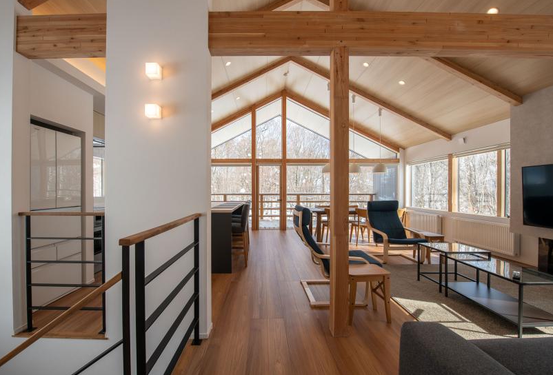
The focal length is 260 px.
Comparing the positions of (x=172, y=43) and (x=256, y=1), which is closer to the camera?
(x=172, y=43)

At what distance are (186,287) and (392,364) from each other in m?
1.66

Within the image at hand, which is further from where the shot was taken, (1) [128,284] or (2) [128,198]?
(2) [128,198]

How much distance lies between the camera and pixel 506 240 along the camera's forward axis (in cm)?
450

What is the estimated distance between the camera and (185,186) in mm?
2254

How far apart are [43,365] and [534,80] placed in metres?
6.81

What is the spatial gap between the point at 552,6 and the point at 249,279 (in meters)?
4.57

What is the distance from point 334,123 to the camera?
2199 mm

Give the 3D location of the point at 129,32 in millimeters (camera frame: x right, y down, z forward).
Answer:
(-1280, -1353, 2297)

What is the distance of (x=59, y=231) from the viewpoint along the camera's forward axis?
3205mm

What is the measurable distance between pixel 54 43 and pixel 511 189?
6266 mm

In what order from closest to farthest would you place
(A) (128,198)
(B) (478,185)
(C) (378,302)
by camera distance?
(A) (128,198), (C) (378,302), (B) (478,185)

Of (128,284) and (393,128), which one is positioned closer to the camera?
(128,284)

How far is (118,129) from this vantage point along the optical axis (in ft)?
7.52

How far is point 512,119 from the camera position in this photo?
419cm

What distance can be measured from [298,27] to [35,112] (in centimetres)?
289

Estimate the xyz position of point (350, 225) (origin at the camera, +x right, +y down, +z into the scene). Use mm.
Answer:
(1840, 932, 6483)

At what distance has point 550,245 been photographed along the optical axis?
11.9 ft

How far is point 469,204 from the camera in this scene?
555cm

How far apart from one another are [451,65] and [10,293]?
19.7 ft

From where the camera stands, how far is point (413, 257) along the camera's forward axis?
460cm

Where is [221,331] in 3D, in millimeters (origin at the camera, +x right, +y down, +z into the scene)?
(-464, 1226, 2221)

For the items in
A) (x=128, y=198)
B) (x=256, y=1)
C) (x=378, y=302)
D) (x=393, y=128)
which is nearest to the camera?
(x=128, y=198)
